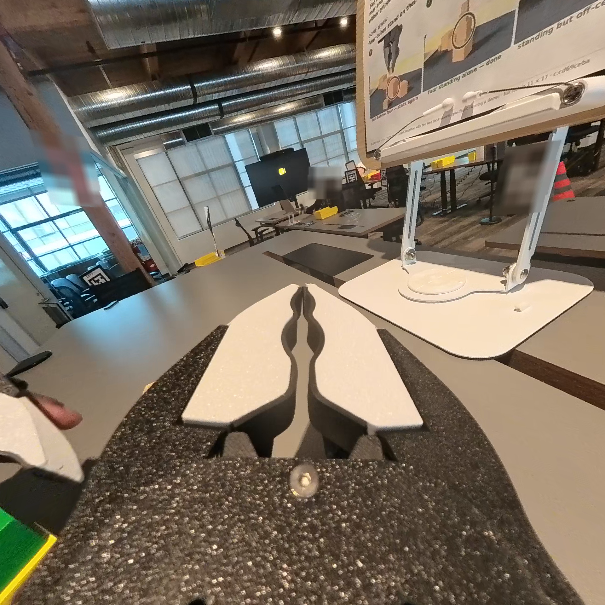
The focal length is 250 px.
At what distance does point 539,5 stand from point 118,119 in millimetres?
5296

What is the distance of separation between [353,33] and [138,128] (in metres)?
4.124

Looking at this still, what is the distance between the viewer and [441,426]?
0.202 ft

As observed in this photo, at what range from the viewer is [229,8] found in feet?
6.519

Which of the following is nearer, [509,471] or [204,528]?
[204,528]

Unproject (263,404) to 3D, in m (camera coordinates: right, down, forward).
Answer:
(-0.010, 0.027, 0.066)

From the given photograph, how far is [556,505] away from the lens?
0.120m

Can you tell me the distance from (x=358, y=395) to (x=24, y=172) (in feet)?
18.044

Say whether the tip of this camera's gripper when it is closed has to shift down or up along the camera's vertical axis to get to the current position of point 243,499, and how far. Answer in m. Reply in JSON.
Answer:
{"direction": "down", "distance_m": 0.046}

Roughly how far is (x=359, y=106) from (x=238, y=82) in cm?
508.8

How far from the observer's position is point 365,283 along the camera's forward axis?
1.219 feet

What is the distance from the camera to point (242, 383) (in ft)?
0.236

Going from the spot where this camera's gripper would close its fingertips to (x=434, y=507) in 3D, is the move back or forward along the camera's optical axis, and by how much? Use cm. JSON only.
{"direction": "back", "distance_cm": 9.8}

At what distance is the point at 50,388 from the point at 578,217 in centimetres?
214.7

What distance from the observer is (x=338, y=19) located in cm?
376.5

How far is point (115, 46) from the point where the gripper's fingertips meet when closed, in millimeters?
3063

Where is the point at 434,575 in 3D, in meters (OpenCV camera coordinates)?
(0.020, 0.041, 0.038)

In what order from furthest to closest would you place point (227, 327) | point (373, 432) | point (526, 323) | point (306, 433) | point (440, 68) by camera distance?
point (440, 68)
point (526, 323)
point (306, 433)
point (227, 327)
point (373, 432)

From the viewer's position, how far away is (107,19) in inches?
69.02

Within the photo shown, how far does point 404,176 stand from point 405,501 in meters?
4.243

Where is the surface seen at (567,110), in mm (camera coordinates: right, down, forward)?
(180, -130, 173)

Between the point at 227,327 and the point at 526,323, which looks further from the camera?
the point at 526,323

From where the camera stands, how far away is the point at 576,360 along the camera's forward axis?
17.8 centimetres

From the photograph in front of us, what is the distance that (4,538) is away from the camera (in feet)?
0.367

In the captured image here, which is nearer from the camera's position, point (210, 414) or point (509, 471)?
point (210, 414)

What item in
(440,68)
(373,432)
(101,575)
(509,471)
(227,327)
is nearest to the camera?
(101,575)

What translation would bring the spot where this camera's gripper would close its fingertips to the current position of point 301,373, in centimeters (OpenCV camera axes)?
(0.0, 8.1, 10.7)
